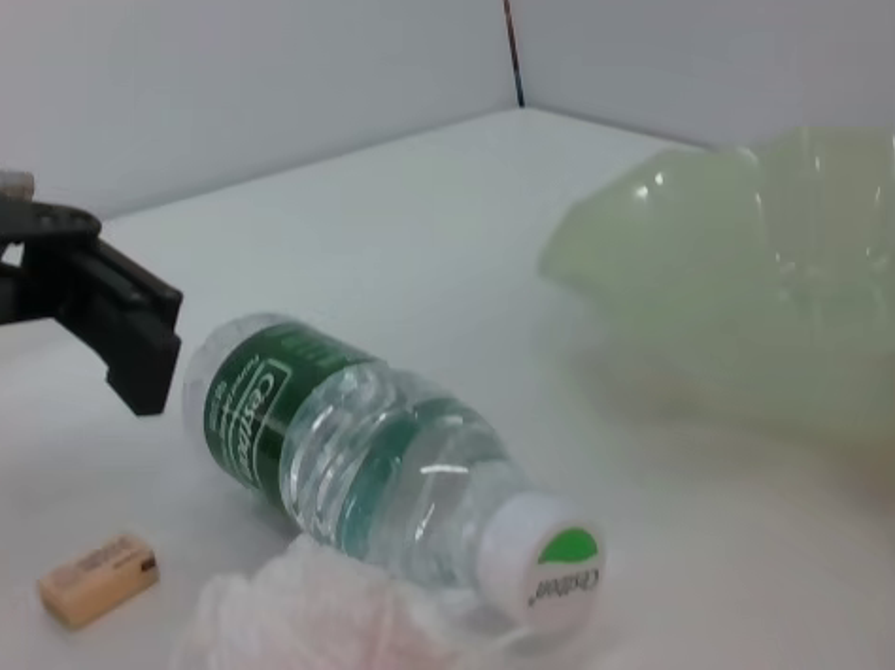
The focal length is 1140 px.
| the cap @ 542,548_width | 3.3 centimetres. |
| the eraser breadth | 1.9 centimetres. |
